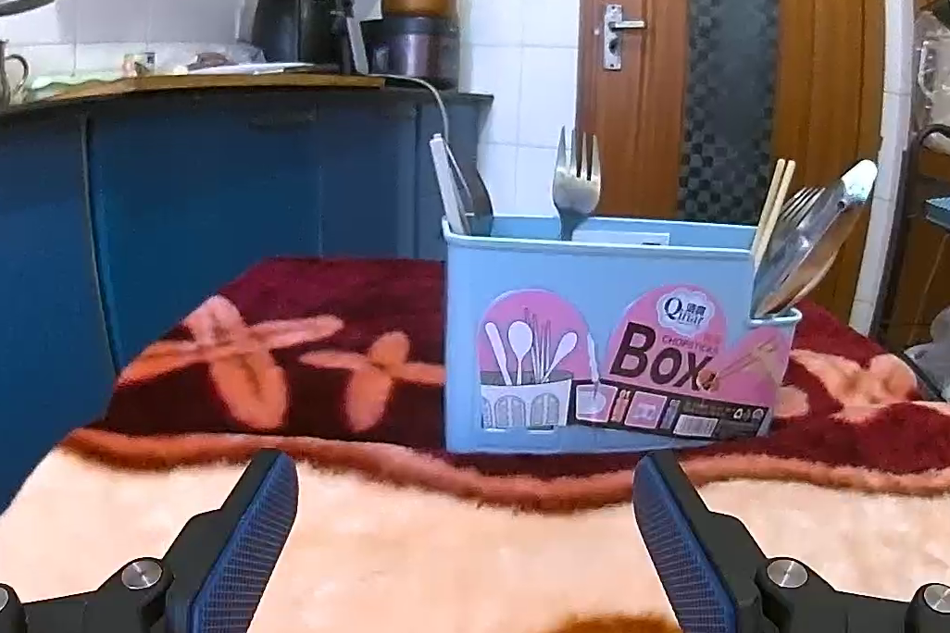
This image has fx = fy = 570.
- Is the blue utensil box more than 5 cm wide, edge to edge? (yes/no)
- Yes.
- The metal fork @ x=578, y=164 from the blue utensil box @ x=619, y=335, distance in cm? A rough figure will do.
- About 10 cm.
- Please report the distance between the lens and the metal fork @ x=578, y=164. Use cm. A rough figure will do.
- About 30 cm.
